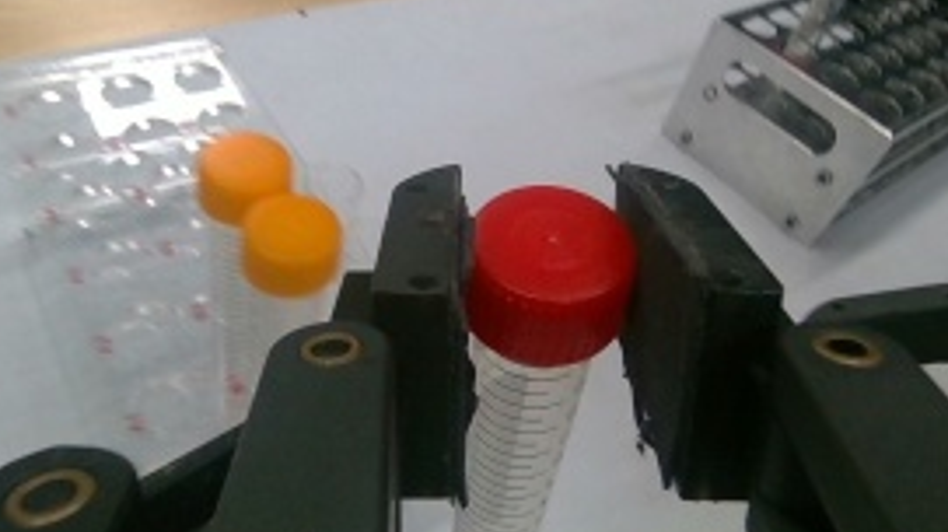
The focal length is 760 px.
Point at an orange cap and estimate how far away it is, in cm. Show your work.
Location: (243, 159)
Opposite edges: (201, 178), (288, 178)
Span in pixels = 288 - 201 = 87 px
Actual span ~ 1.9 cm
Distance = focal length * actual span / span in pixels = 760 * 1.9 / 87 = 16.6 cm
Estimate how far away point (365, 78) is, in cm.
40.6
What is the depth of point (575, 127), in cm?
41.1
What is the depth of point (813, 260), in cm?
37.2
